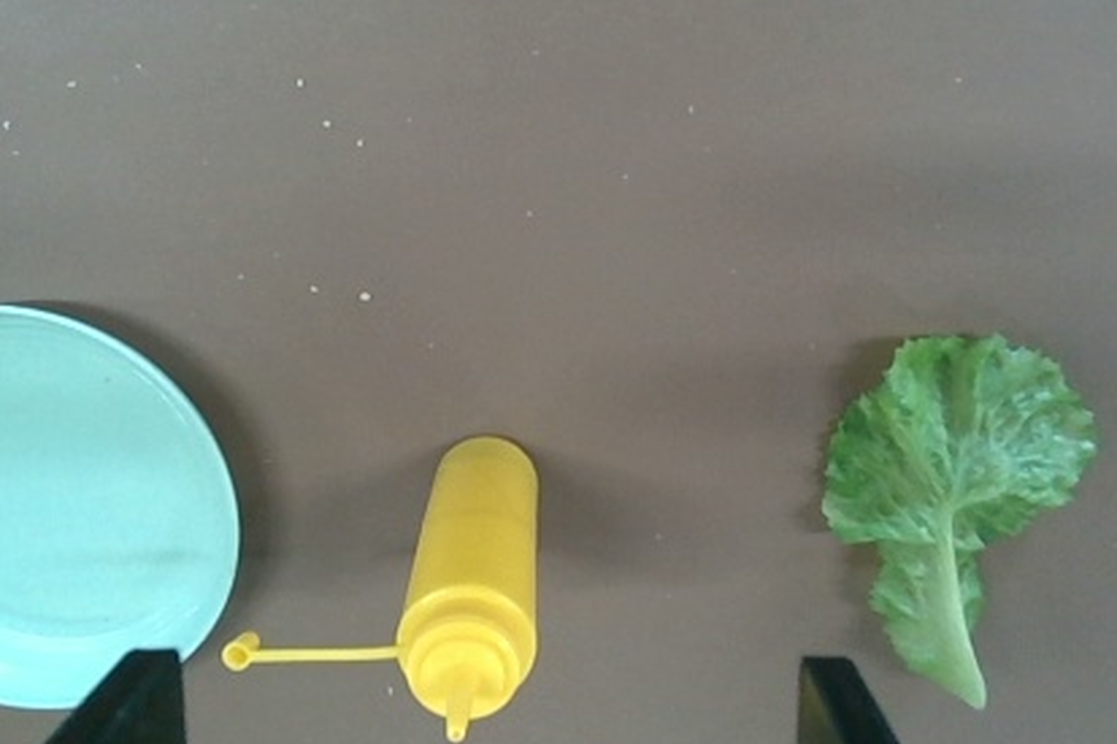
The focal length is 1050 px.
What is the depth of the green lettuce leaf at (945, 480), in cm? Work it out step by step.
Real size: about 14.3 cm
Edges: (882, 626), (1007, 341)
Size in the image = sqrt((1007 - 882)^2 + (626 - 341)^2) = 311 px
Depth = focal length * real size / size in the image = 1050 * 14.3 / 311 = 48.3 cm
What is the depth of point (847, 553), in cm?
49.6
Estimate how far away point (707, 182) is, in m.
0.449
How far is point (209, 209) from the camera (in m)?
0.452
